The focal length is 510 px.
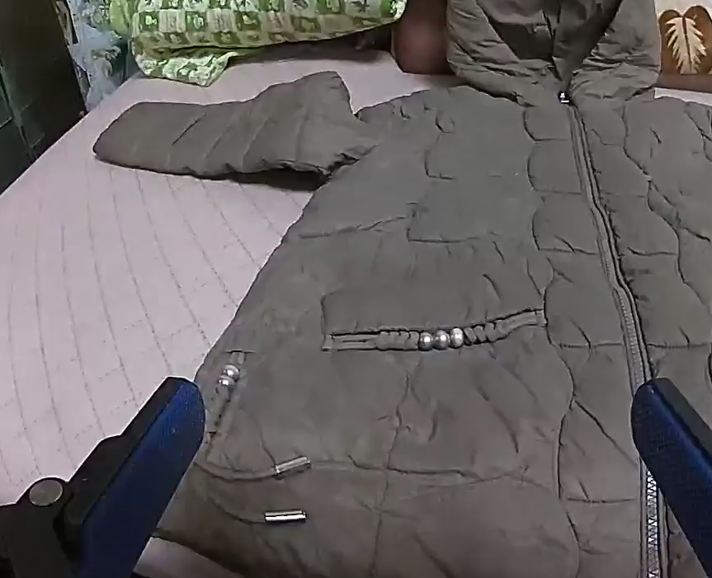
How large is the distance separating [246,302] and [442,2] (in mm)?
606

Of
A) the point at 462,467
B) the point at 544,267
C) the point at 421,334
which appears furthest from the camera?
the point at 544,267

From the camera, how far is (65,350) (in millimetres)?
340

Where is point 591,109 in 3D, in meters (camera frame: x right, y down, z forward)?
(0.272, -0.207, 0.522)

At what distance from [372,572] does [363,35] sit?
812 mm

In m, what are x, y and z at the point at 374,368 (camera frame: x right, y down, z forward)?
(0.010, 0.043, 0.274)

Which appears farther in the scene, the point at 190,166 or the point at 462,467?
the point at 190,166

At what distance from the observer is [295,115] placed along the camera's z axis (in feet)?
1.664

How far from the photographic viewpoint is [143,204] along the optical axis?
48.0cm

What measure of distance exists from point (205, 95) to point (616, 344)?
0.661m

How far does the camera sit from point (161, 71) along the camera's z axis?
792 mm

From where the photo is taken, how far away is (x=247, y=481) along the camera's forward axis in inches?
9.23

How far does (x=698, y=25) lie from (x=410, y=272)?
2.085ft

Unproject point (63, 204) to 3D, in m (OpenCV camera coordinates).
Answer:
(-0.322, -0.082, 0.488)

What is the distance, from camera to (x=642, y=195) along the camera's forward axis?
39.1 cm

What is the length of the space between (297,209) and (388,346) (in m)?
0.219

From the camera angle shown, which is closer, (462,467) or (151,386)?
(462,467)

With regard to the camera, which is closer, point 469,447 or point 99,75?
point 469,447

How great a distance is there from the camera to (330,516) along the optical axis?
221mm

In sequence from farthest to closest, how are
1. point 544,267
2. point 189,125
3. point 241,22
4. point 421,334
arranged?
point 241,22 → point 189,125 → point 544,267 → point 421,334

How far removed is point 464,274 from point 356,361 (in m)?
0.101

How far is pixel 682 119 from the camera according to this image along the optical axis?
467 millimetres

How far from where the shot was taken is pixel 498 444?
0.235m
